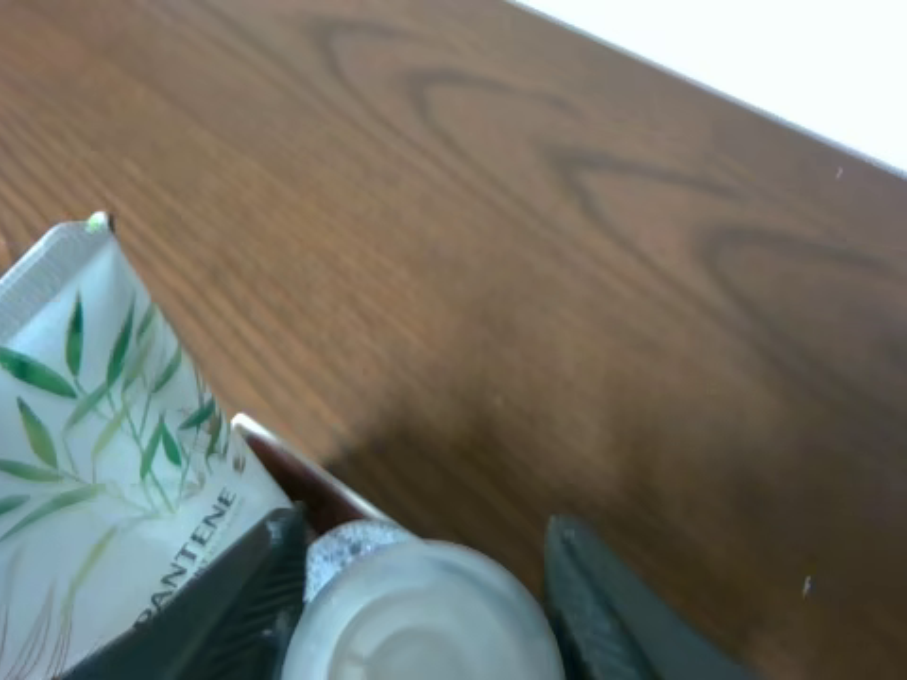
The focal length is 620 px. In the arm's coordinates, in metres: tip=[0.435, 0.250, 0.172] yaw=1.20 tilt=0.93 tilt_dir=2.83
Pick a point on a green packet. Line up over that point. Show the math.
Green packet: pixel (42, 482)
Going straight down, the gripper lands at: (416, 562)
Offset right in the picture ≈ -0.059 m
Offset up in the picture ≈ 0.011 m
Picture right, in the arm's axes = (cos(yaw), sin(yaw)) = (cos(1.20), sin(1.20)) = (0.362, 0.932)
Picture up, in the arm's axes = (-sin(yaw), cos(yaw)) = (-0.932, 0.362)
Move = offset right × picture right + offset up × picture up = -0.059 × (0.362, 0.932) + 0.011 × (-0.932, 0.362) = (-0.032, -0.051) m
Goal = tip + move = (0.435, 0.250) + (-0.032, -0.051) = (0.403, 0.199) m
Length of the move = √((-0.032)² + (-0.051)²) = 0.060 m
Already lined up (within 0.02 m)? 0.060 ≥ 0.02, so no
